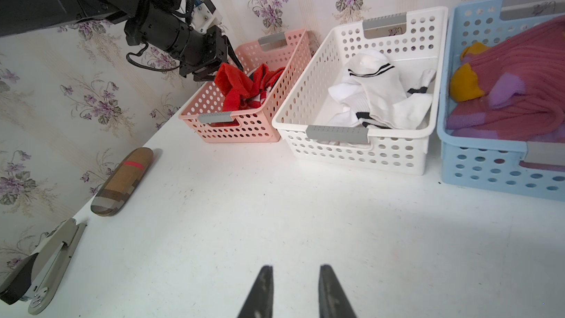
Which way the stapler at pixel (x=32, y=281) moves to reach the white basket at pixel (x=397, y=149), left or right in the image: right.
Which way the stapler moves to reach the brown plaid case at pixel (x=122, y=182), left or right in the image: right.
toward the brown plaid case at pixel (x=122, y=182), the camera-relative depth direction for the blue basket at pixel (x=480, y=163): farther
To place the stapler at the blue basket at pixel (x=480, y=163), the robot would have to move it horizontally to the right in the image.
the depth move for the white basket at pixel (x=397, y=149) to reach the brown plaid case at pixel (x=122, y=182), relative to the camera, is farther
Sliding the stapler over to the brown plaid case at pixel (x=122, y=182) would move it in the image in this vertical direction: up.
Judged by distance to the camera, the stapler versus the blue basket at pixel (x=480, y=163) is farther.
